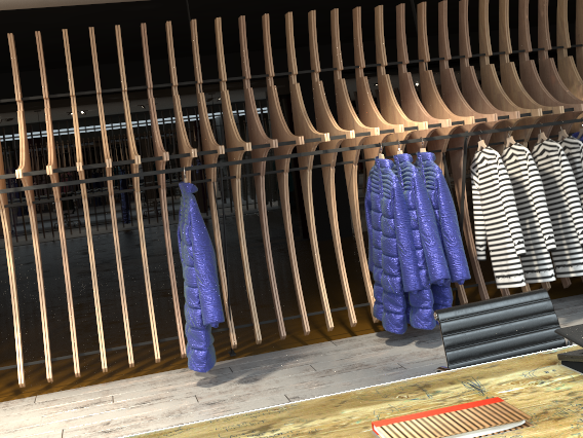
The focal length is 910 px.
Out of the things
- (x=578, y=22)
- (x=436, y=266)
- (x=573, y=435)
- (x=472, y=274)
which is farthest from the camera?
(x=472, y=274)

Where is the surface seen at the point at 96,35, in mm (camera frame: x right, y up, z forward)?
(-2095, 1982, 9901)

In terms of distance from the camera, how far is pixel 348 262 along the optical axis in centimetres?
1109

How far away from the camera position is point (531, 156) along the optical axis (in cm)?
640

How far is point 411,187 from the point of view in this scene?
6266 mm

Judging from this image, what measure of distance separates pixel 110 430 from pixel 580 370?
136 inches

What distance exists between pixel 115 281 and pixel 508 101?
672cm

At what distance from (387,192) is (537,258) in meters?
1.21

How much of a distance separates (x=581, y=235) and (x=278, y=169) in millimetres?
2336

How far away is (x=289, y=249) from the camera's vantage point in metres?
7.07

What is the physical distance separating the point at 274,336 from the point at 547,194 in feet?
8.03

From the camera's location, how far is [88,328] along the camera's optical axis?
29.4ft

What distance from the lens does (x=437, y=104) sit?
708 centimetres

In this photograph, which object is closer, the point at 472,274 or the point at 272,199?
the point at 472,274

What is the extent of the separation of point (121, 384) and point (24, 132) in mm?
1879

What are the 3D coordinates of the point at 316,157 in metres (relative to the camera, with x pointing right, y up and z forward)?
(0.38, 0.92, 13.66)

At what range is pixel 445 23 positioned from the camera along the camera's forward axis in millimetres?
7185

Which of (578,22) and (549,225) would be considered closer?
(549,225)

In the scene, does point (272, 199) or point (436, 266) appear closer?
point (436, 266)

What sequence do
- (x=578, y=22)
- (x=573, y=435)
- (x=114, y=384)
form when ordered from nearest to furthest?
1. (x=573, y=435)
2. (x=114, y=384)
3. (x=578, y=22)

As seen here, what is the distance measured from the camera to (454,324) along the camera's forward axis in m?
3.30

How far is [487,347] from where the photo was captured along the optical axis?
10.8 feet

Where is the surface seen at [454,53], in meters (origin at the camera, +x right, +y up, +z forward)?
(2.55, 2.58, 14.01)
